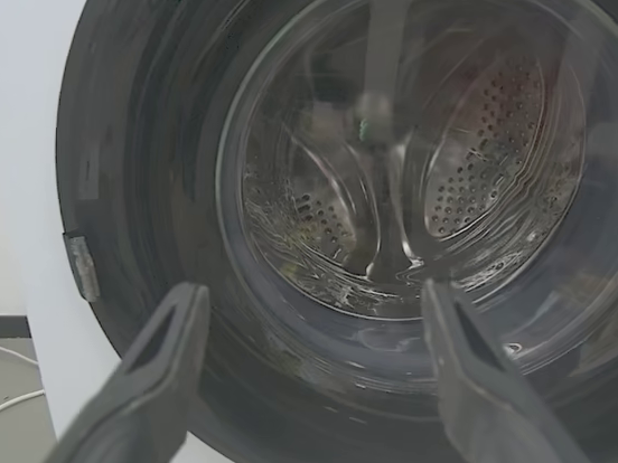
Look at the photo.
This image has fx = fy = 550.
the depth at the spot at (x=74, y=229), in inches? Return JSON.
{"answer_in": 14.5}
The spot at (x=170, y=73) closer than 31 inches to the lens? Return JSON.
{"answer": true}
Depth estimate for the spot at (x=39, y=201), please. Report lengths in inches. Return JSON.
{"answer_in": 15.4}
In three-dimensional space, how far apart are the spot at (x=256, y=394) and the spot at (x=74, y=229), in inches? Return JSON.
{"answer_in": 6.9}
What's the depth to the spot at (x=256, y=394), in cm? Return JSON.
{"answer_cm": 41.4}
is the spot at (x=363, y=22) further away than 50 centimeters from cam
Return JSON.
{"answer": false}
